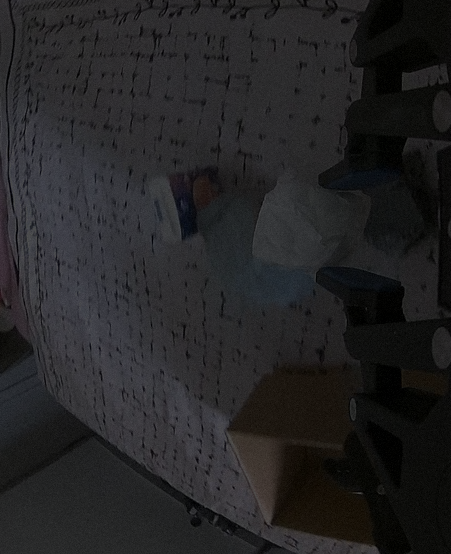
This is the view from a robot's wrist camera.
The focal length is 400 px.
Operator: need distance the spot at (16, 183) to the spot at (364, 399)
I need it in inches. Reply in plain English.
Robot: The actual distance between the spot at (16, 183) and the spot at (364, 399) is close to 24.5 in.
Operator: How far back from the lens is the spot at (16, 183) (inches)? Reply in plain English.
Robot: The distance from the camera to the spot at (16, 183) is 22.2 in.
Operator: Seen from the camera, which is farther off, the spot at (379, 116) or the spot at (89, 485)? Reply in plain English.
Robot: As for the spot at (379, 116) and the spot at (89, 485), the farther away is the spot at (89, 485).
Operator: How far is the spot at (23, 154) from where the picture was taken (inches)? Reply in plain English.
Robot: The distance between the lens and the spot at (23, 154) is 20.5 in.
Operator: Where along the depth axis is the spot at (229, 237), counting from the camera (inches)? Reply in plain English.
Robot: In camera coordinates, the spot at (229, 237) has a depth of 11.1 in.
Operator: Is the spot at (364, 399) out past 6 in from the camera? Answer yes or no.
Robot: No.
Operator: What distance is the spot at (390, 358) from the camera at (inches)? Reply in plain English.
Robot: The distance between the lens and the spot at (390, 358) is 2.9 in.
